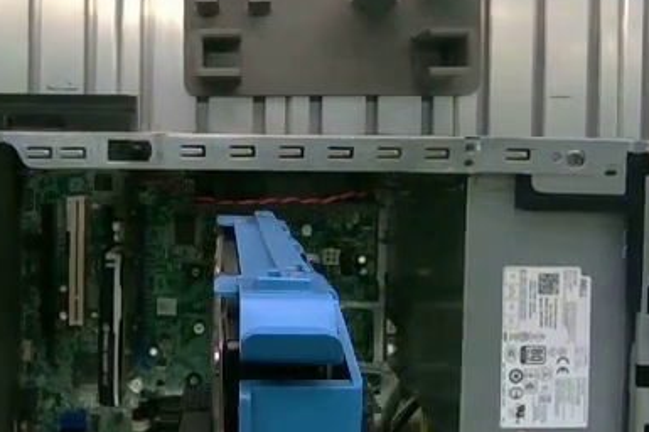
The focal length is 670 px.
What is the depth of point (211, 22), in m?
0.466
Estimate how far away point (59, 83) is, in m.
0.473
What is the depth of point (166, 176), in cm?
45.7
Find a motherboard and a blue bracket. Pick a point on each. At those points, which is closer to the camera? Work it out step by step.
Motherboard: pixel (118, 247), depth ≈ 40.9 cm
Blue bracket: pixel (302, 387), depth ≈ 11.3 cm
Comparison: 11.3 < 40.9
Closer to the camera: blue bracket
